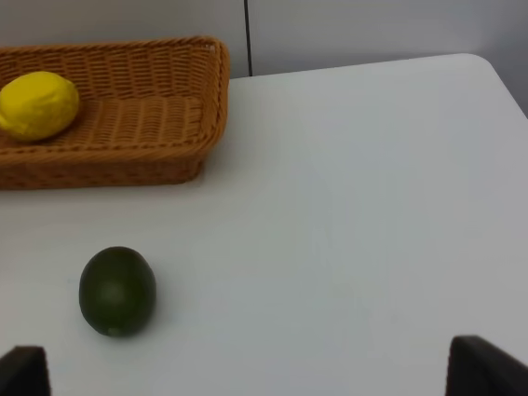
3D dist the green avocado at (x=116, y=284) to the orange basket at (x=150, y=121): 26.5 centimeters
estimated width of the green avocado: 5.6 centimeters
